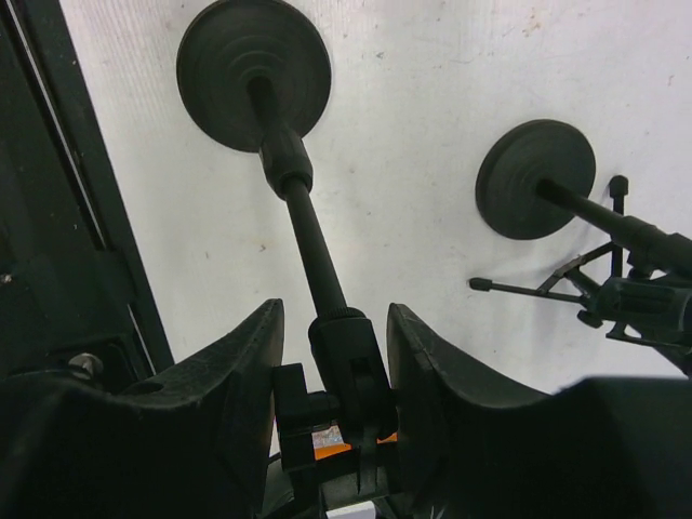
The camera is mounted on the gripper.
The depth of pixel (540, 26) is 0.34 m.
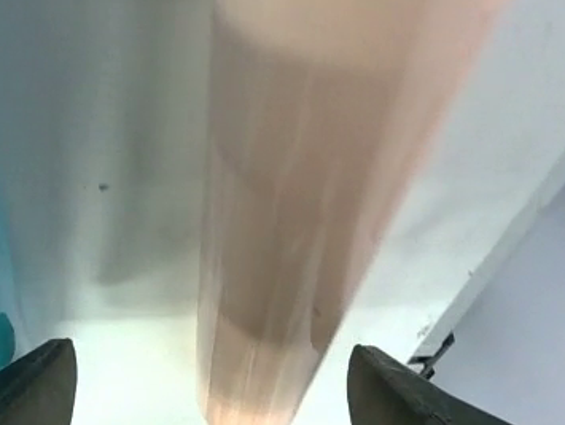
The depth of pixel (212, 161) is 0.13 m.
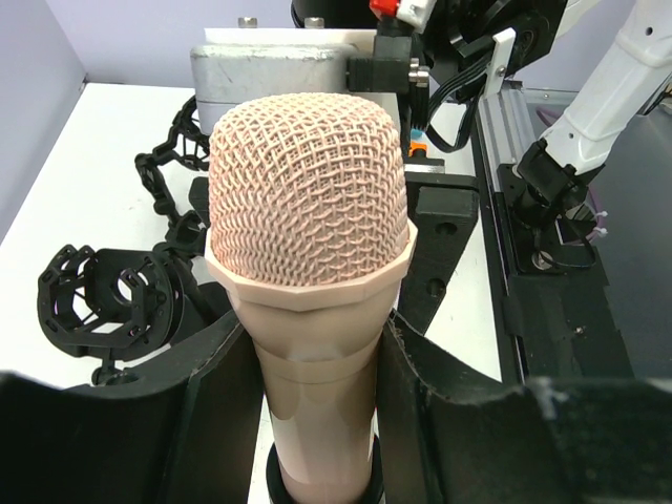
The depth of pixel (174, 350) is 0.09 m.
